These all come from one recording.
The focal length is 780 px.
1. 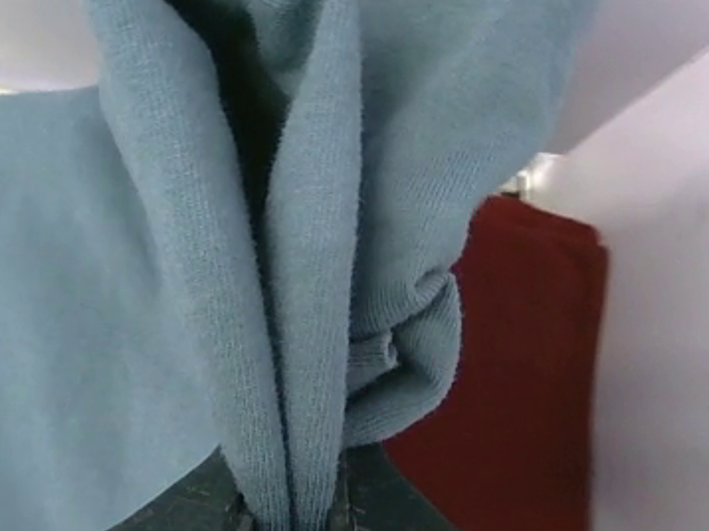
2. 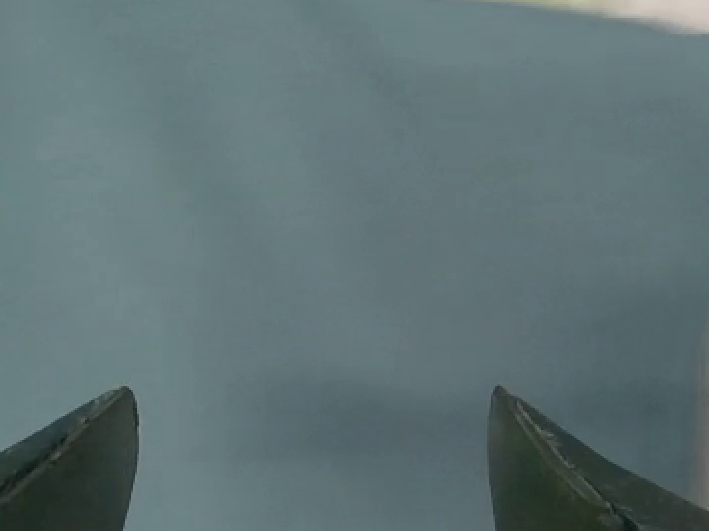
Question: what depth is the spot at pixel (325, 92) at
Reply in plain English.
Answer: Close to 30 centimeters.

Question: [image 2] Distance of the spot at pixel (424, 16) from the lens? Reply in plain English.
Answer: 32 centimeters.

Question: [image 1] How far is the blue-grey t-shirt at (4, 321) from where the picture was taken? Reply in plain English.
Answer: The depth is 25 centimeters.

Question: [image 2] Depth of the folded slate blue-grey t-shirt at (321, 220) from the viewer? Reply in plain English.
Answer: It's about 29 centimeters away.

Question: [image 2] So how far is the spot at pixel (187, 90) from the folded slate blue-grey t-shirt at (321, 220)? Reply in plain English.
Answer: roughly 7 centimeters

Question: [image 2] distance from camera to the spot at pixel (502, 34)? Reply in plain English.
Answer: Approximately 32 centimeters.

